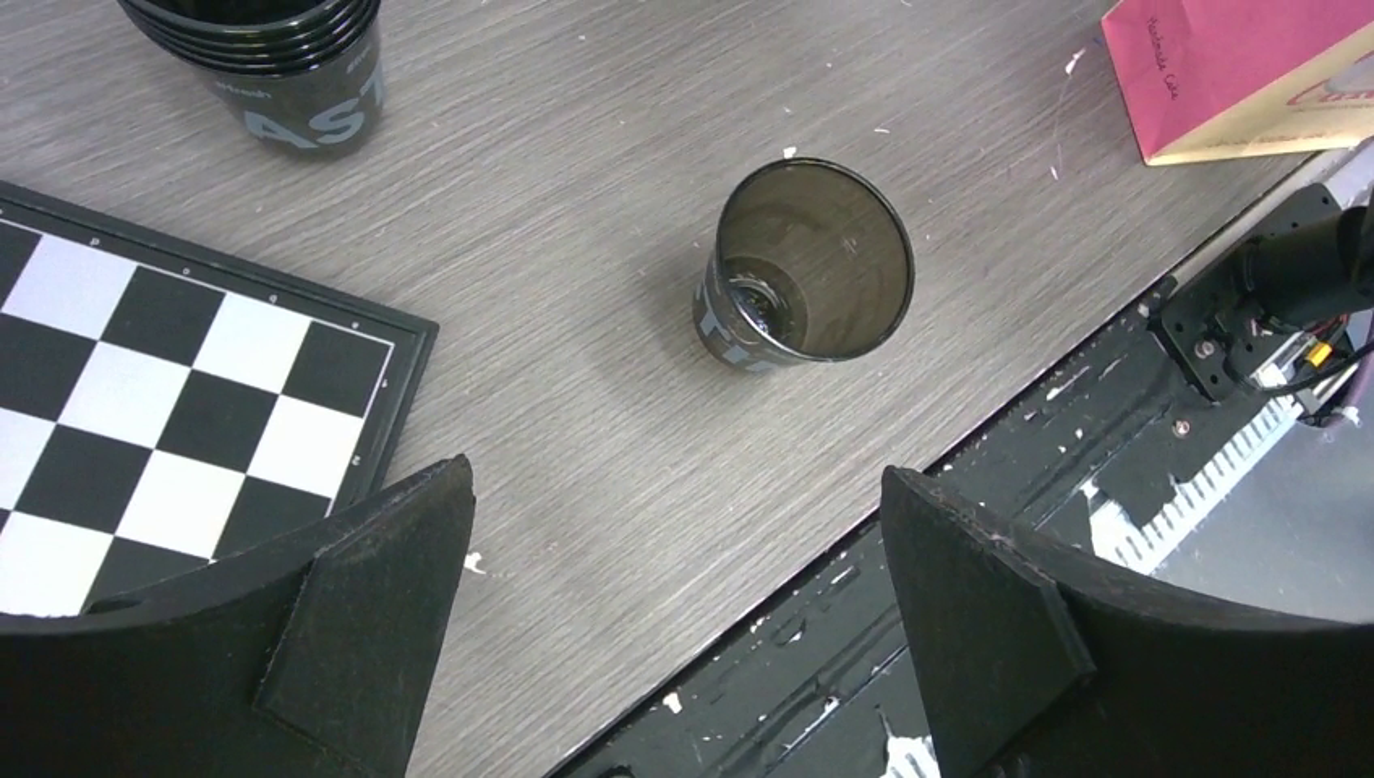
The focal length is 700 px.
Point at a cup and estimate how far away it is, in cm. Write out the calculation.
Pixel: (804, 290)
Endpoints: (716, 243), (907, 306)
Apparent span = √((907 - 716)² + (306 - 243)²) = 201 px
Actual span ≈ 9.4 cm
Depth = focal length × actual span / apparent span = 700 × 9.4 / 201 = 32.7 cm
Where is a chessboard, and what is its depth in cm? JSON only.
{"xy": [208, 380], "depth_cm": 28.8}
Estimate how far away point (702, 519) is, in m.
0.353
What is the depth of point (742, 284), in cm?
37.1
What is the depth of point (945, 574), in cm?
11.2
